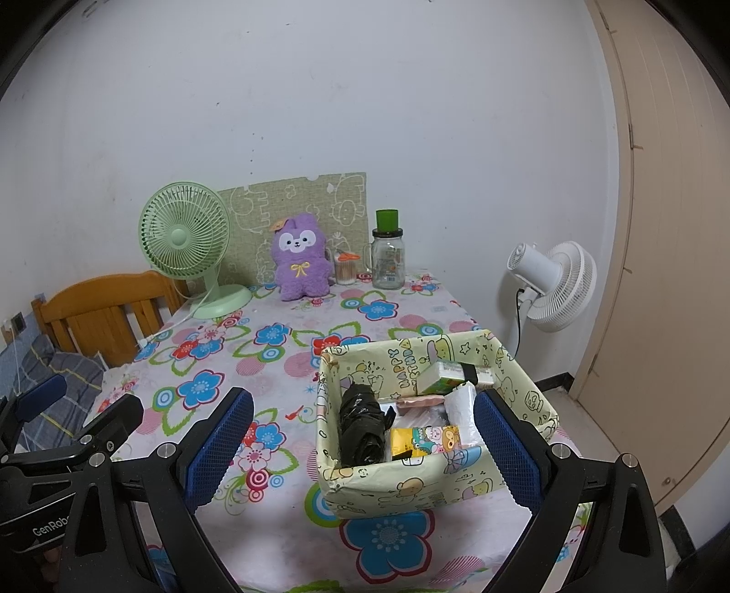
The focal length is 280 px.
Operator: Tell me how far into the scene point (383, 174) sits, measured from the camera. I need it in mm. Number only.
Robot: 683
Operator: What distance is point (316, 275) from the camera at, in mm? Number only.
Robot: 647
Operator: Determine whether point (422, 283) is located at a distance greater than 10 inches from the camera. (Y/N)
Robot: Y
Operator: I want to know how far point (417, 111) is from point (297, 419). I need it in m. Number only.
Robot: 0.767
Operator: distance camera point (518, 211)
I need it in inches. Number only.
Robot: 30.0
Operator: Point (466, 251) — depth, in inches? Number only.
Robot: 31.8
